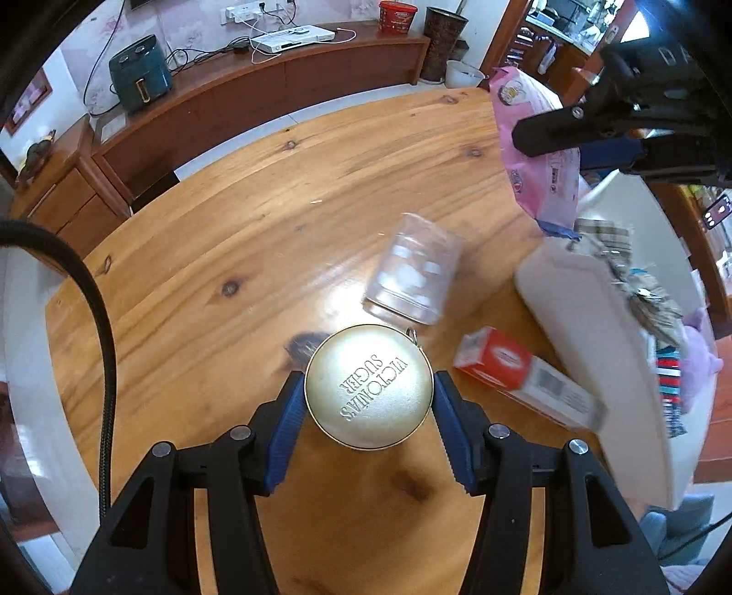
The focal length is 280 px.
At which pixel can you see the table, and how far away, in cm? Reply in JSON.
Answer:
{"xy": [229, 238], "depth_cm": 22.4}

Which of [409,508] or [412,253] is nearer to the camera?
[409,508]

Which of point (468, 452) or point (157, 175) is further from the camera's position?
point (157, 175)

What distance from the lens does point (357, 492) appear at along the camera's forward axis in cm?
17.6

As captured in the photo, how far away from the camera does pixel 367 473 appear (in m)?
0.18

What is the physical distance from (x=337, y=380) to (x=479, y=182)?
0.28 m

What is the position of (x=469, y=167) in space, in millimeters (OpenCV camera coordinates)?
(119, -162, 287)

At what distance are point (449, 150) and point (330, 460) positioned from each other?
34.2cm

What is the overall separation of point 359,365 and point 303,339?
0.348 ft

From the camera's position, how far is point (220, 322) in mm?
202

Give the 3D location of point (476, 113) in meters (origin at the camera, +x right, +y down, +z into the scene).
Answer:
(0.167, -0.296, 0.336)

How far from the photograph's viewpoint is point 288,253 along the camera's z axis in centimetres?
22.6

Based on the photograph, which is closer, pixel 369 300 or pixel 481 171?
pixel 369 300

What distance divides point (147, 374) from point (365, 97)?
1678mm

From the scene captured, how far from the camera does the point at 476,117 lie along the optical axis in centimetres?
33.1

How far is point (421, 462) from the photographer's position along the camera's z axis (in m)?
0.19

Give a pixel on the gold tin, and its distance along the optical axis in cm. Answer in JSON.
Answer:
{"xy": [368, 386], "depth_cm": 10.7}

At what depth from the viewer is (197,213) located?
0.23m

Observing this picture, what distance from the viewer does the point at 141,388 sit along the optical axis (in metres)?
0.17
